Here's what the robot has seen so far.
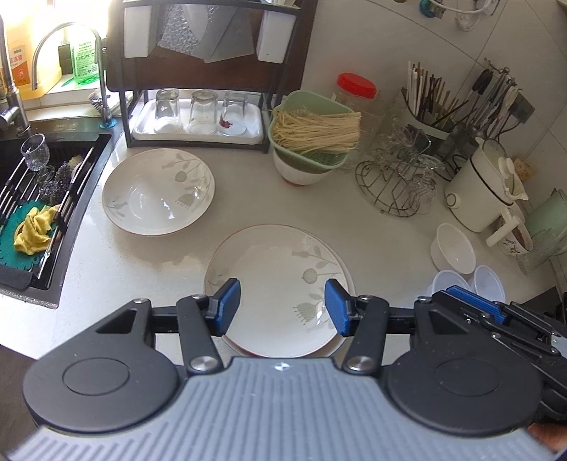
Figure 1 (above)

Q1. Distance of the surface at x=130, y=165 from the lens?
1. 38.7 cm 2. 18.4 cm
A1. 1

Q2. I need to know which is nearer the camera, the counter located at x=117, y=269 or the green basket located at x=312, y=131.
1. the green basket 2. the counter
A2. 2

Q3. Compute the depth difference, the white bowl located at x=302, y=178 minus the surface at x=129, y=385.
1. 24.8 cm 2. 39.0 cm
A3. 2

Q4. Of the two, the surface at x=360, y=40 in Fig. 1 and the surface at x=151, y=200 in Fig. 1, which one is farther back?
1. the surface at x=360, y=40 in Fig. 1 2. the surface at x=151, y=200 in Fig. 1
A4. 1

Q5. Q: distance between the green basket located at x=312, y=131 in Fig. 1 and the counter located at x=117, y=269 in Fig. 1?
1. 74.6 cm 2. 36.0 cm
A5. 2

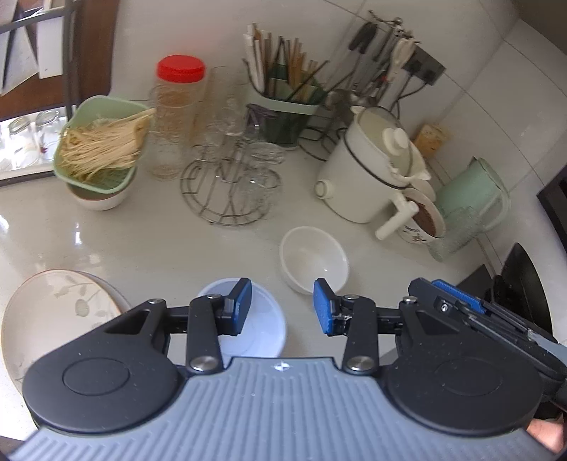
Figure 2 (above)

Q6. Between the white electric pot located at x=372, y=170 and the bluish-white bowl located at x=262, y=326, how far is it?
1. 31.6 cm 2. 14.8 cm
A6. 1

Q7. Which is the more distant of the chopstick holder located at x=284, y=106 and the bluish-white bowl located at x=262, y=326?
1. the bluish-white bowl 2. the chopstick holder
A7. 2

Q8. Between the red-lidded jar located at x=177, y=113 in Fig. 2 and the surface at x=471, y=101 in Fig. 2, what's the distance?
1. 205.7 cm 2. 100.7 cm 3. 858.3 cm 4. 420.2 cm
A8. 2

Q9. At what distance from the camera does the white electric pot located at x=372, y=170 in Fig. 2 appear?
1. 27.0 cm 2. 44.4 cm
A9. 2

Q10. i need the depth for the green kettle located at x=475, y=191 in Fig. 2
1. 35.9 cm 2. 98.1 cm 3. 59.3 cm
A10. 3

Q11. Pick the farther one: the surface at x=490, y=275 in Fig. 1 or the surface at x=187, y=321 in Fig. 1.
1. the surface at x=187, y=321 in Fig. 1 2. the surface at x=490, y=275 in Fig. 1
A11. 2

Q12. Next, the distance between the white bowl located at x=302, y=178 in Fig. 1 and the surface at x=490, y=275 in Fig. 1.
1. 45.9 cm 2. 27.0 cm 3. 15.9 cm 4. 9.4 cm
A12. 1

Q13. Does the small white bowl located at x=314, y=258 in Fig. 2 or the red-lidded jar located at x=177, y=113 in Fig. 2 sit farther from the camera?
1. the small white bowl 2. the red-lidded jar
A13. 1

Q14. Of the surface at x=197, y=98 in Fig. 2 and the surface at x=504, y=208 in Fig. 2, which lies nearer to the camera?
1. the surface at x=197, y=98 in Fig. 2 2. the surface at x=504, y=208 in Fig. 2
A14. 1

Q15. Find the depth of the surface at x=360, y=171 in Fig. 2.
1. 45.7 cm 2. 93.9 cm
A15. 1

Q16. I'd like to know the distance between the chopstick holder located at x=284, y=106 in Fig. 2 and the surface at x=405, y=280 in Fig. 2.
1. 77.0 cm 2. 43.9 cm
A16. 2

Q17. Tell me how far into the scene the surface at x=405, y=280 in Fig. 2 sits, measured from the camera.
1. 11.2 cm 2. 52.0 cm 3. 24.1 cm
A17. 2

